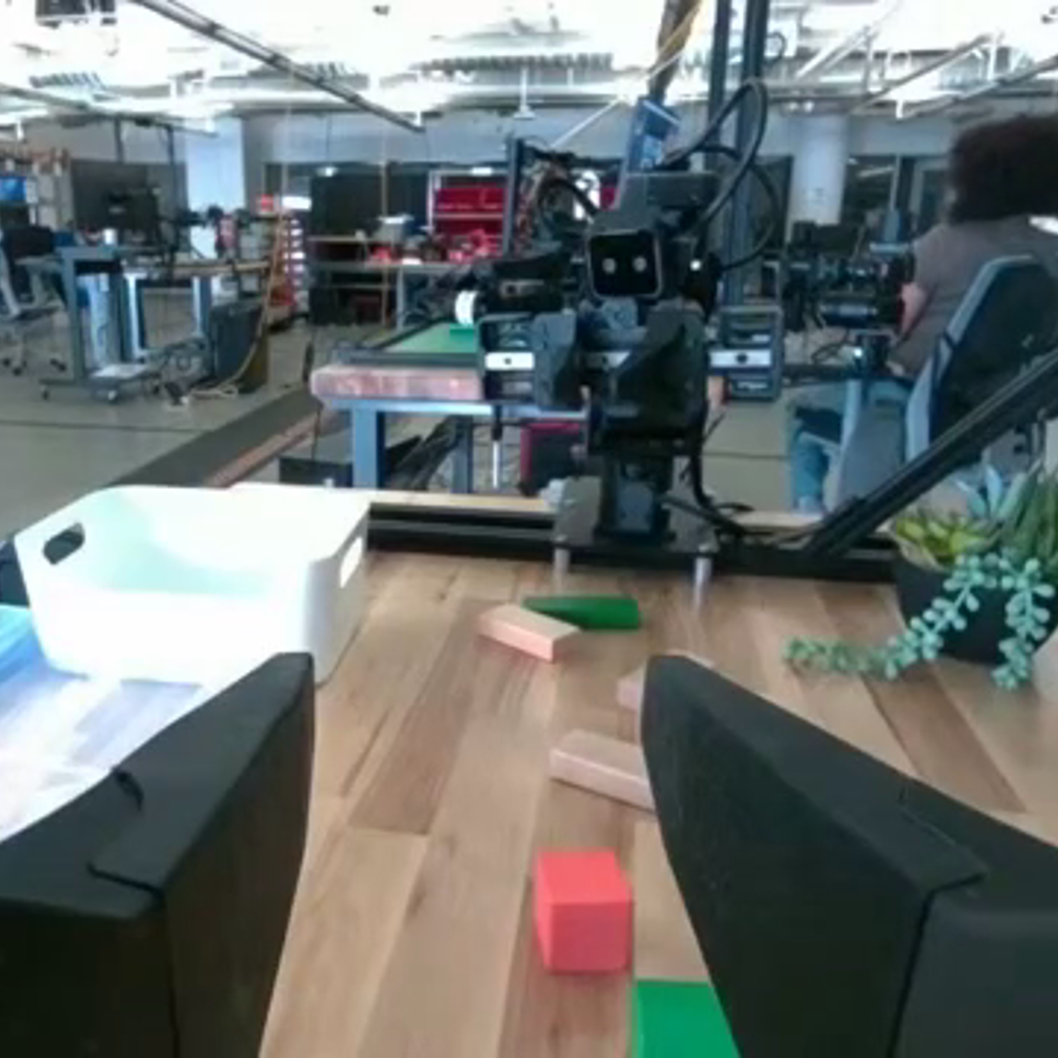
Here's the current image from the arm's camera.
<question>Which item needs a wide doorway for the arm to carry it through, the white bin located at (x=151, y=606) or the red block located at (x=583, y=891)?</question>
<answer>the white bin</answer>
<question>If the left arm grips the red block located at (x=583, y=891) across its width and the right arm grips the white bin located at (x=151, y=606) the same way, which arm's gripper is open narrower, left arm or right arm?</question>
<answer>left arm</answer>
